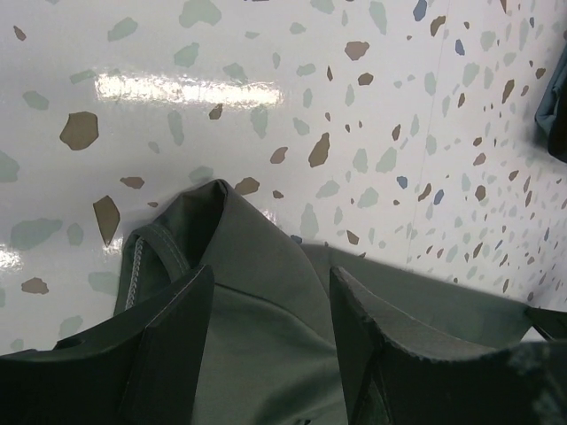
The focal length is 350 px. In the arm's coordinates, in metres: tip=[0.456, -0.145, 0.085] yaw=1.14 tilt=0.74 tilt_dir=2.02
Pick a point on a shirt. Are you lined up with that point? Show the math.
Shirt: at (258, 275)
Going straight down, the gripper lands at: (231, 240)
Error right in the image: about 0.016 m
Error up in the image: about -0.025 m
Image right, in the arm's axes = (cos(yaw), sin(yaw)) = (cos(1.14), sin(1.14)) = (0.418, 0.909)
Image up, in the arm's axes = (-sin(yaw), cos(yaw)) = (-0.909, 0.418)
Move = error right * image right + error up * image up = 0.016 * (0.418, 0.909) + (-0.025) * (-0.909, 0.418) = (0.029, 0.004) m
Goal = tip + move = (0.456, -0.145) + (0.029, 0.004) = (0.485, -0.141) m
Length of the move = sqrt(0.029^2 + 0.004^2) = 0.029 m
Lined up (within 0.02 m)? 0.029 >= 0.02, so no
